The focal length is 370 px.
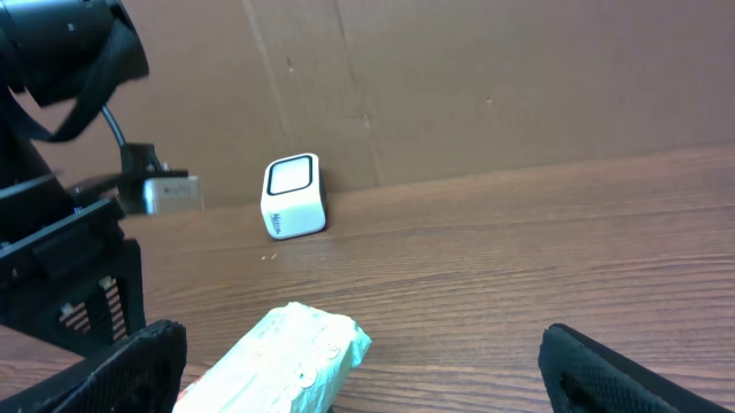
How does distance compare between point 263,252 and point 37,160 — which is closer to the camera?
point 37,160

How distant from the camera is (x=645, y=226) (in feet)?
1.268

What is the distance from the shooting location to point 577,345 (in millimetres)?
79

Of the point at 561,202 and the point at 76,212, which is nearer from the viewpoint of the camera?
the point at 76,212

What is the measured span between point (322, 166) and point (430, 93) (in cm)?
22.6

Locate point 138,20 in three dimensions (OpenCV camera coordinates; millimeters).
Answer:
(-378, -309, 617)

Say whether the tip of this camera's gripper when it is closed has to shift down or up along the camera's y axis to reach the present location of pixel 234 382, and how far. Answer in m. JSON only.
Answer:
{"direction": "down", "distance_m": 0.056}

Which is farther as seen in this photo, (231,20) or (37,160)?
(231,20)

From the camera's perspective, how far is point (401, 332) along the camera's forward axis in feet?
1.112

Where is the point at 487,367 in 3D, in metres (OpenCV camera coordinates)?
(0.095, 0.126, 0.285)

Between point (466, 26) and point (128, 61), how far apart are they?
0.443 meters

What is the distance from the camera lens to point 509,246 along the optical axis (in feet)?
1.357

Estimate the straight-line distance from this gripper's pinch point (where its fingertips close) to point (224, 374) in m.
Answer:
0.137

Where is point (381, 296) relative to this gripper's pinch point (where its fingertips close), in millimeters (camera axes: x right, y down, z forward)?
(19, 61, 294)

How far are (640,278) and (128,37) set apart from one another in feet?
1.386

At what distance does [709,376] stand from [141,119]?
0.856m

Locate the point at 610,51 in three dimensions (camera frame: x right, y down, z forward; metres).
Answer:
(0.324, -0.203, 0.485)

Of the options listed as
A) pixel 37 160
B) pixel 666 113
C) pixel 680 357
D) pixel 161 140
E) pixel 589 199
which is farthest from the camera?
pixel 161 140

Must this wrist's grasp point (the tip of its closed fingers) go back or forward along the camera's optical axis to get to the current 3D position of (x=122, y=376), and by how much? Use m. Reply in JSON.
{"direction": "back", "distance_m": 0.023}

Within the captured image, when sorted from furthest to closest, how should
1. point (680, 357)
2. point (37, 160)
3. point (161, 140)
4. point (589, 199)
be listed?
point (161, 140)
point (589, 199)
point (680, 357)
point (37, 160)

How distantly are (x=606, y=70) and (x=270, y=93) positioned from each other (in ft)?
1.641

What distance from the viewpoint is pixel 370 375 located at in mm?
305

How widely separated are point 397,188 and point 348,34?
25.0 centimetres

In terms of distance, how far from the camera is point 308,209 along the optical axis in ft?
1.746

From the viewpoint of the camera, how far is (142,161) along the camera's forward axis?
245 millimetres

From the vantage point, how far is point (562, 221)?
0.430 m

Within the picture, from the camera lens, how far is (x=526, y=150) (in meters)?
0.569
